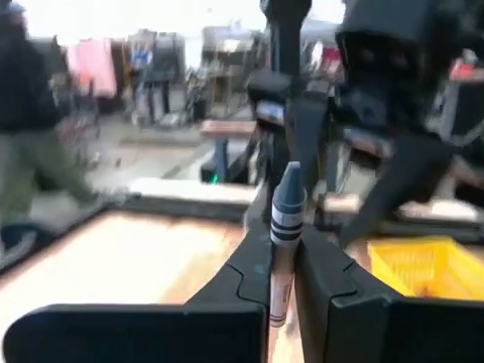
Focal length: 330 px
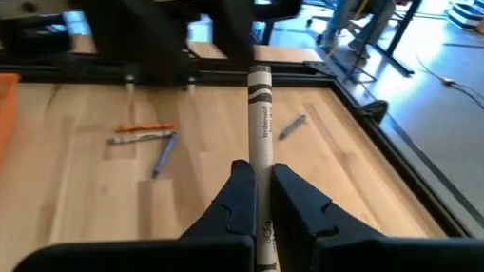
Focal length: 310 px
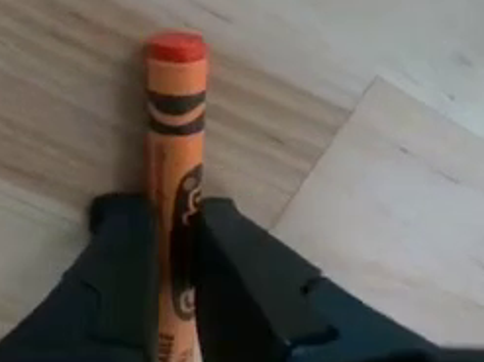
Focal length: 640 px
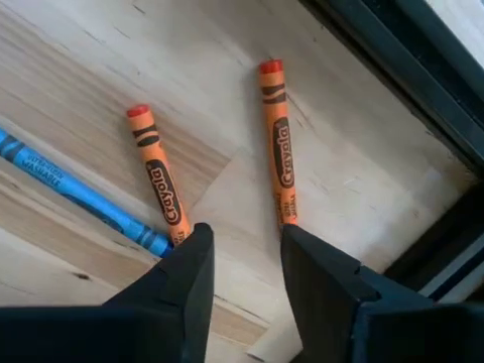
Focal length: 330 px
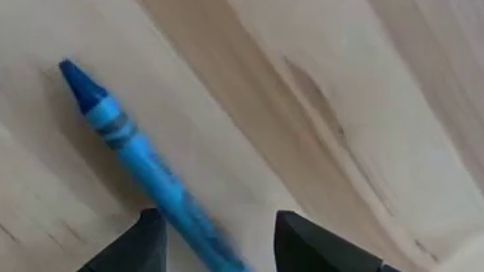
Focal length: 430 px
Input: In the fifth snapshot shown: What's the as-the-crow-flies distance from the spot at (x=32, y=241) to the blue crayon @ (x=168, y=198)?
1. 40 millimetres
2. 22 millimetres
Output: 1. 40 millimetres
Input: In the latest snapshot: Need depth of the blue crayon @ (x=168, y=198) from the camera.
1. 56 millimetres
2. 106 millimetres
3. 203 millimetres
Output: 2. 106 millimetres
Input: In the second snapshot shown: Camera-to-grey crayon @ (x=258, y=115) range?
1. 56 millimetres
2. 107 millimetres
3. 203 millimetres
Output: 2. 107 millimetres
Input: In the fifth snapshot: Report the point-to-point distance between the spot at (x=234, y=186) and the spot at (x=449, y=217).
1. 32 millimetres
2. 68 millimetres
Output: 2. 68 millimetres
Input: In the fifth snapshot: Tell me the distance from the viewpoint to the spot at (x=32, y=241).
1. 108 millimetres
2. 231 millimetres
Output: 1. 108 millimetres
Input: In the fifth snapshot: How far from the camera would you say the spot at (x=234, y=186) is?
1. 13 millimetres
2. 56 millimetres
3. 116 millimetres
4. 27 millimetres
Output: 3. 116 millimetres
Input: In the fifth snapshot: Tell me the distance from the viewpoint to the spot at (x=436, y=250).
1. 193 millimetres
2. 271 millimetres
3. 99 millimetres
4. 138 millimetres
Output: 4. 138 millimetres
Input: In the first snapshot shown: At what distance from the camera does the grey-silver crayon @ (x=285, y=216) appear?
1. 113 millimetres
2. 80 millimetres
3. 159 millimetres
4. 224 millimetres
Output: 2. 80 millimetres
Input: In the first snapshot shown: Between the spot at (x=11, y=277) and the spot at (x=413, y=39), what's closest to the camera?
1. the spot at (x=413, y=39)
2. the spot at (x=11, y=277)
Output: 1. the spot at (x=413, y=39)
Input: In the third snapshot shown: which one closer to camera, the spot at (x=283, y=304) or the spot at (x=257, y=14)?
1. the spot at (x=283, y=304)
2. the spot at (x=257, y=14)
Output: 1. the spot at (x=283, y=304)
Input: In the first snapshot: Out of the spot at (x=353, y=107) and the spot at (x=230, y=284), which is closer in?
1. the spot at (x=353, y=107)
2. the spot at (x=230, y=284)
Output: 2. the spot at (x=230, y=284)
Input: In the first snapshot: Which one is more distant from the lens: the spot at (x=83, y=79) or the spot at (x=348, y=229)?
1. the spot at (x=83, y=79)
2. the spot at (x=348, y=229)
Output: 1. the spot at (x=83, y=79)
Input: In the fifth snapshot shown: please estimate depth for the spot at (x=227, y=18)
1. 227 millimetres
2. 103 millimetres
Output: 2. 103 millimetres
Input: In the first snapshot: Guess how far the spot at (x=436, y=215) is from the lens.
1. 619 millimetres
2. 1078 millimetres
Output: 1. 619 millimetres
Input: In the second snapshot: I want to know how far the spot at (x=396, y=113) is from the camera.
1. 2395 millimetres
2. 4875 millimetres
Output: 1. 2395 millimetres
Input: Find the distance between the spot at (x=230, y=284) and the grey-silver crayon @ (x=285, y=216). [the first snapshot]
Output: 23 millimetres
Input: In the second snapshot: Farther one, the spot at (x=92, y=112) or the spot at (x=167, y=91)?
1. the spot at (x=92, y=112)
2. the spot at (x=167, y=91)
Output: 2. the spot at (x=167, y=91)
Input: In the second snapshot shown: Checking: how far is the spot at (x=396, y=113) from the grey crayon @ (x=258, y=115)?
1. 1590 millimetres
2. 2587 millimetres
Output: 2. 2587 millimetres
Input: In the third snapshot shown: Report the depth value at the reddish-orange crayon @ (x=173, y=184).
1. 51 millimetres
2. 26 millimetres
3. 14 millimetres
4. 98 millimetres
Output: 4. 98 millimetres
